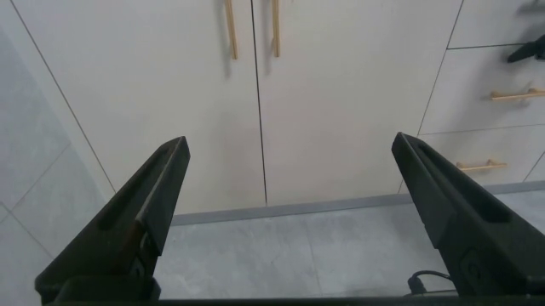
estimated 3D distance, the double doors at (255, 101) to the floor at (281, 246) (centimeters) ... 48.9
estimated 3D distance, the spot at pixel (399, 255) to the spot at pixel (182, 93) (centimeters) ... 77.9
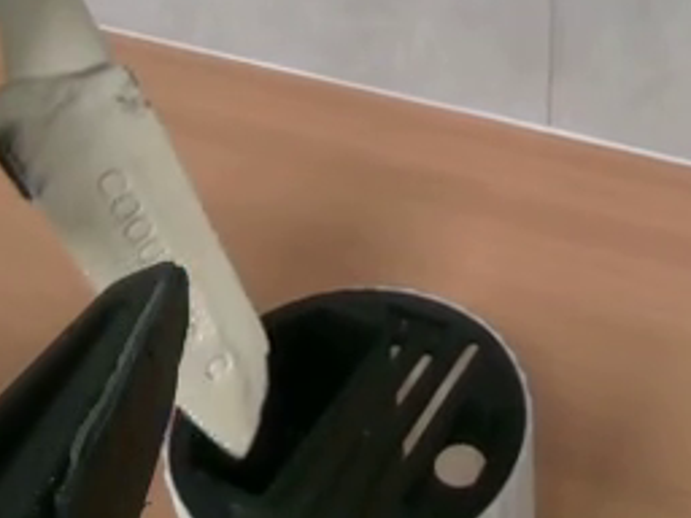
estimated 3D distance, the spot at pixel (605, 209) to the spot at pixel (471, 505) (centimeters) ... 46.9
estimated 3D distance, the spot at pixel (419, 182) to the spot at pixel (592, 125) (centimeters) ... 16.6
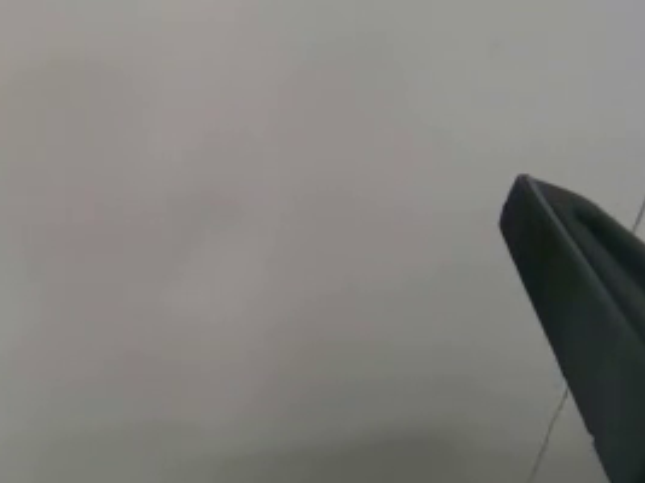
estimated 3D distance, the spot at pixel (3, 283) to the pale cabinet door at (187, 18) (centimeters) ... 16.7
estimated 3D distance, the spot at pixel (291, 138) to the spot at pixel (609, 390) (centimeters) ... 27.4
